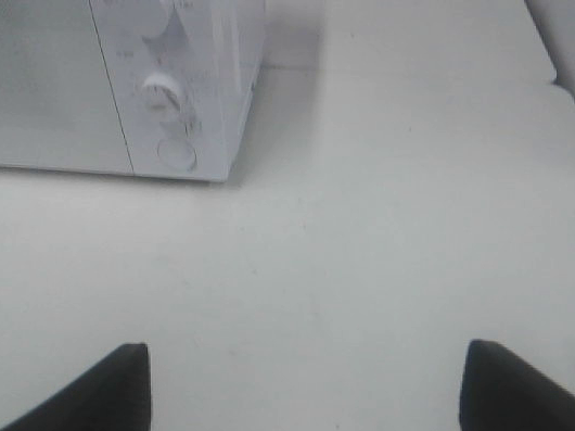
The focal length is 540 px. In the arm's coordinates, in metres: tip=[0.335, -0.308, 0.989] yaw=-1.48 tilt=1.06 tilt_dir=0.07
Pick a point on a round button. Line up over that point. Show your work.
Round button: at (175, 152)
Where the gripper would land: below the image
Error right in the image ≈ -0.108 m
Error up in the image ≈ 0.340 m
Image right, in the arm's axes = (cos(yaw), sin(yaw)) = (cos(-1.48), sin(-1.48)) = (0.091, -0.996)
Image up, in the arm's axes = (-sin(yaw), cos(yaw)) = (0.996, 0.091)
Move = error right · image right + error up · image up = -0.108 · (0.091, -0.996) + 0.340 · (0.996, 0.091) = (0.329, 0.139) m
New position = tip + move = (0.335, -0.308) + (0.329, 0.139) = (0.664, -0.169) m
Length of the move = √(0.329² + 0.139²) = 0.357 m
Lined up to begin with (within 0.02 m)? 0.357 ≥ 0.02, so no
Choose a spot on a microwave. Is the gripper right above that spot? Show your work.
Microwave: at (129, 87)
Where the gripper would land: below the image
Error right in the image ≈ -0.137 m
Error up in the image ≈ 0.347 m
Image right, in the arm's axes = (cos(yaw), sin(yaw)) = (cos(-1.48), sin(-1.48)) = (0.091, -0.996)
Image up, in the arm's axes = (-sin(yaw), cos(yaw)) = (0.996, 0.091)
Move = error right · image right + error up · image up = -0.137 · (0.091, -0.996) + 0.347 · (0.996, 0.091) = (0.333, 0.168) m
New position = tip + move = (0.335, -0.308) + (0.333, 0.168) = (0.668, -0.140) m
Length of the move = √(0.333² + 0.168²) = 0.373 m
Lined up (within 0.02 m)? 0.373 ≥ 0.02, so no
